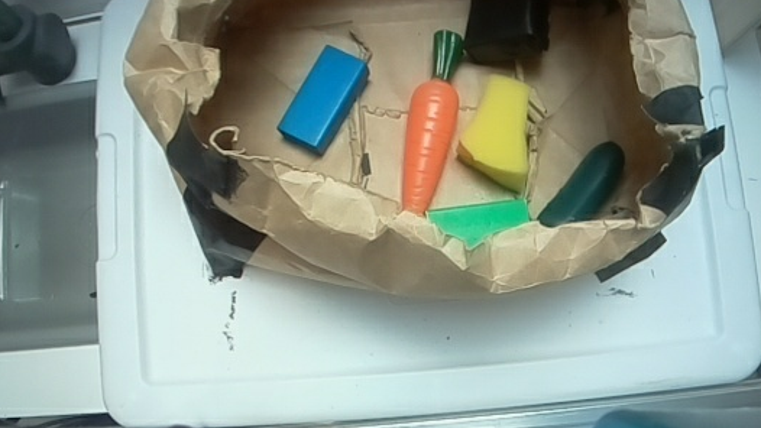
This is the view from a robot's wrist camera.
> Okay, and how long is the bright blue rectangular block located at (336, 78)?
Somewhere around 62 mm.
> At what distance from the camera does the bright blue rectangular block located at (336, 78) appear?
Close to 282 mm.
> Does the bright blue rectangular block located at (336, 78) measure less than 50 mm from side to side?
Yes.
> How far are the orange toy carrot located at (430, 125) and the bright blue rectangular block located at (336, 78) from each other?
Approximately 63 mm.
